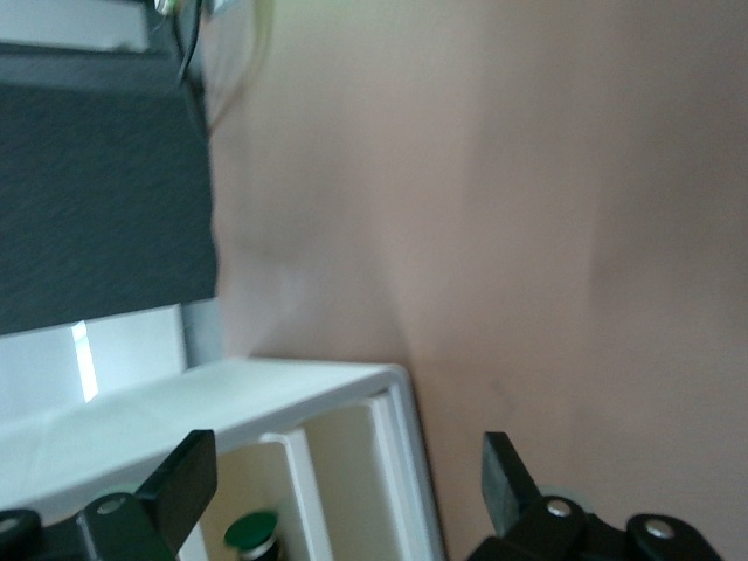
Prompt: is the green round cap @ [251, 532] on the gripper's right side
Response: no

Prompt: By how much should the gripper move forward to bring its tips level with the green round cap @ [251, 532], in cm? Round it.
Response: approximately 15 cm

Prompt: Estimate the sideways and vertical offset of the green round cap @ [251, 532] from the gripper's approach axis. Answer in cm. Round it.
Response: 8 cm left, 13 cm down

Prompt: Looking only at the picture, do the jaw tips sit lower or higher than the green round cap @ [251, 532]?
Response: higher

